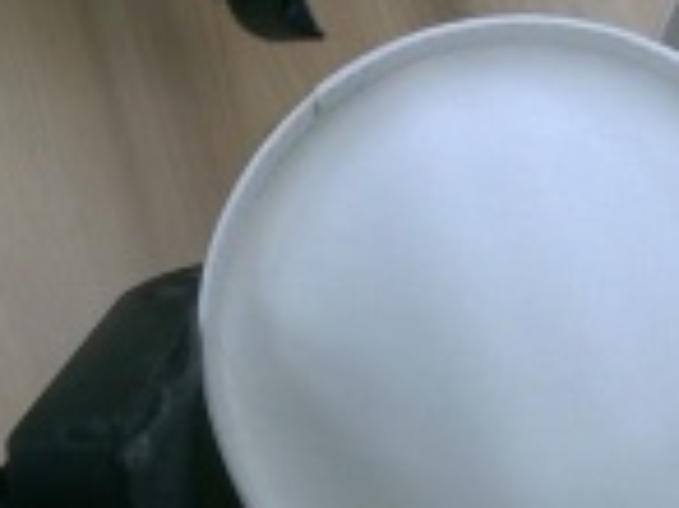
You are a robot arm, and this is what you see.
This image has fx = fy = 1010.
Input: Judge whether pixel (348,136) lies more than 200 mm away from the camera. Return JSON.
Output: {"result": false}
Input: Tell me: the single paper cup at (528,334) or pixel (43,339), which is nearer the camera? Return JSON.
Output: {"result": "single paper cup at (528,334)"}
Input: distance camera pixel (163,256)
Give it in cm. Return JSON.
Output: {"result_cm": 34.8}
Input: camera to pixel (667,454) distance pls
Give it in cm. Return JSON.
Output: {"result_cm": 7.9}
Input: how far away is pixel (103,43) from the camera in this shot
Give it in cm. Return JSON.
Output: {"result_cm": 37.6}
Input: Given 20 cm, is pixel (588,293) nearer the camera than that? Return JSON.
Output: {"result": true}
